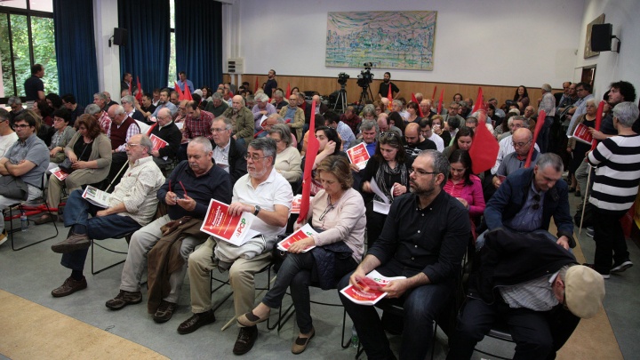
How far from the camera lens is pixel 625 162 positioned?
11.9ft

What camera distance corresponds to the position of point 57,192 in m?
4.80

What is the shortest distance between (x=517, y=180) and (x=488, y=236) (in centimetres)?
72

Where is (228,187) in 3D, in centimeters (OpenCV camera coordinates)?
(-67, 5, 325)

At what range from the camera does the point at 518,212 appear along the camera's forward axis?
281 centimetres

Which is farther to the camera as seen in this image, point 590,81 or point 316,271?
point 590,81

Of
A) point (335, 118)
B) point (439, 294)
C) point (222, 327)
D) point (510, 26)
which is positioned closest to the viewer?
point (439, 294)

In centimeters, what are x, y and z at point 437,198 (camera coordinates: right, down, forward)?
(64, 10, 243)

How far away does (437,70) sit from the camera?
12148 mm

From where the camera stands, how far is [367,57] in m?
12.8

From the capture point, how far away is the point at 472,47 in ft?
38.3

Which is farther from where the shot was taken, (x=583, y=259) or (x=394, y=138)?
(x=583, y=259)

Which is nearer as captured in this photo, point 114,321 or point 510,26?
point 114,321

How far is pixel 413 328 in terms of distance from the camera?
2.22 meters

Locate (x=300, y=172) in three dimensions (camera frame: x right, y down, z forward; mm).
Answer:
(-186, -78, 4328)

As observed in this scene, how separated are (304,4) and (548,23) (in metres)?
6.79

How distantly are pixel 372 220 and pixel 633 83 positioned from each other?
13.6 feet

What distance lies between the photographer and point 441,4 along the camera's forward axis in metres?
11.8

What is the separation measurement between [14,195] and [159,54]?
9057 mm

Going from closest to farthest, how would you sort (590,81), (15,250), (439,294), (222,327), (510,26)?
(439,294) < (222,327) < (15,250) < (590,81) < (510,26)

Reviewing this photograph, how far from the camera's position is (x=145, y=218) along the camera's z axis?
3449 mm

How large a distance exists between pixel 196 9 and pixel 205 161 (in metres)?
11.4

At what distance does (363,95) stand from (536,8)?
186 inches
